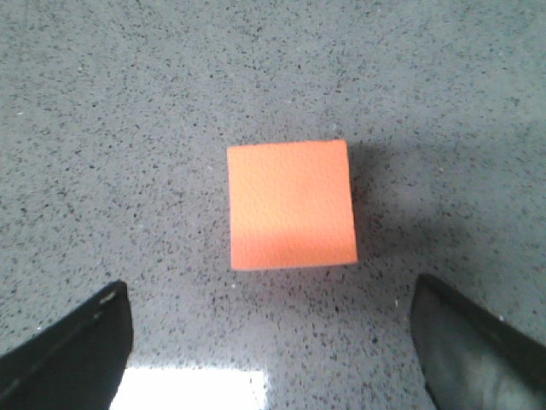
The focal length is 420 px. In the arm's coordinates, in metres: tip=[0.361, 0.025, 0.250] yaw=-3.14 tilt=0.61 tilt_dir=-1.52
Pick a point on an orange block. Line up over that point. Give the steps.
Orange block: pixel (293, 219)
Going straight down, the gripper lands at: (288, 306)
Offset right in the picture ~ 0.004 m
Offset up in the picture ~ 0.040 m
Picture right, in the arm's axes = (cos(yaw), sin(yaw)) = (cos(-3.14), sin(-3.14)) = (-1.000, -0.002)
Picture up, in the arm's axes = (-sin(yaw), cos(yaw)) = (0.002, -1.000)
Move = offset right * picture right + offset up * picture up = 0.004 * (-1.000, -0.002) + 0.040 * (0.002, -1.000) = (-0.004, -0.040) m
Target = tip + move = (0.361, 0.025) + (-0.004, -0.040) = (0.357, -0.015) m
Length of the move = sqrt((-0.004)**2 + (-0.040)**2) = 0.040 m
Lined up before moving (within 0.02 m)? 0.040 >= 0.02, so no
